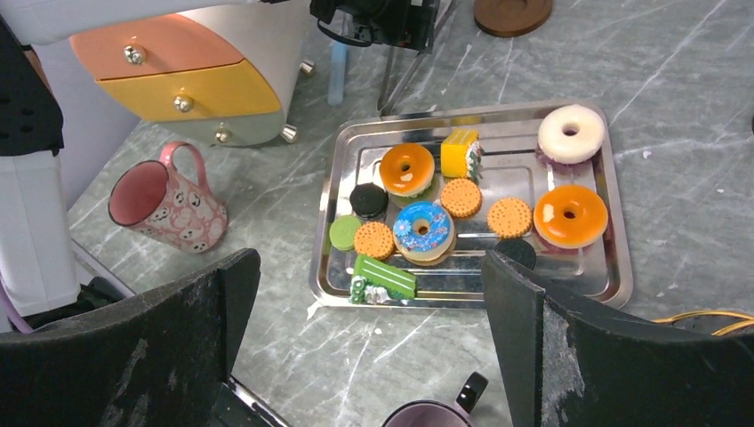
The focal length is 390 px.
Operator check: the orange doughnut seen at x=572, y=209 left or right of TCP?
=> right
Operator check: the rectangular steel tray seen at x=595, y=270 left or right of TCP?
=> right
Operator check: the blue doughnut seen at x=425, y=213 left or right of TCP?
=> right
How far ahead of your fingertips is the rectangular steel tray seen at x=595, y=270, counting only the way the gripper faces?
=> 128 millimetres
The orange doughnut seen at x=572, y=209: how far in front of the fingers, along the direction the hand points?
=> 179 millimetres
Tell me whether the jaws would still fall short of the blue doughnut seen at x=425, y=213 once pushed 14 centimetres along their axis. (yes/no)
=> yes
